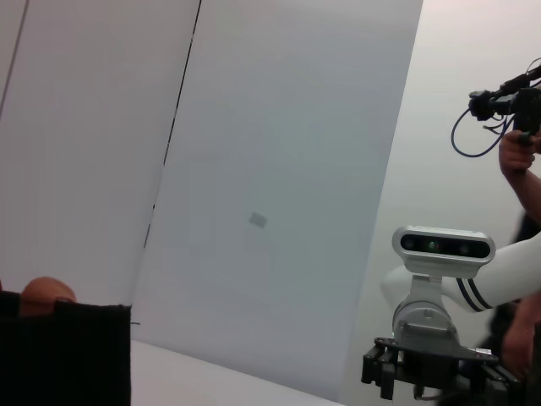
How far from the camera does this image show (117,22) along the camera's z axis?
0.748 metres

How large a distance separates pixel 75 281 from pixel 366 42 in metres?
0.636

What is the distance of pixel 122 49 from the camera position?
771mm

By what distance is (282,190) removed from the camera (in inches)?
36.71

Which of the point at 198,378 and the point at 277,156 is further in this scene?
the point at 277,156

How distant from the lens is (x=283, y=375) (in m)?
0.904

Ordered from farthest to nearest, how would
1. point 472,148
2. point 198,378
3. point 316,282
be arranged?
point 472,148 → point 316,282 → point 198,378

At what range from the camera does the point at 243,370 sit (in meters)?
0.914

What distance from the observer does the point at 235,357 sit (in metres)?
0.922

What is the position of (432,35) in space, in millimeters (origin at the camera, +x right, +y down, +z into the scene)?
(549, -560, 1707)

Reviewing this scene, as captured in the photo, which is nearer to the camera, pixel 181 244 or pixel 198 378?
pixel 198 378

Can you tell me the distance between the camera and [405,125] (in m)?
1.699

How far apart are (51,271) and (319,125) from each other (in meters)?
0.507

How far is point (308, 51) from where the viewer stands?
944 millimetres

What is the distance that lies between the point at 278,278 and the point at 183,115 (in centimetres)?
35.4

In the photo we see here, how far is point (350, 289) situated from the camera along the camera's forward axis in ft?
2.951

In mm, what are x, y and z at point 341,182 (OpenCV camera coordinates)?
(136, -41, 917)

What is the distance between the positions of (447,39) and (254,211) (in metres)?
1.128

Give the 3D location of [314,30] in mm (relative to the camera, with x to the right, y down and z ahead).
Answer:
(89, -320, 945)

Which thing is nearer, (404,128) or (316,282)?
(316,282)

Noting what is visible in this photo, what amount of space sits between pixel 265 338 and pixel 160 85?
483 millimetres

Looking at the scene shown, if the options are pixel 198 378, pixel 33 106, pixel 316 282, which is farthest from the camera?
pixel 316 282

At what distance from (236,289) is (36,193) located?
40.1 centimetres
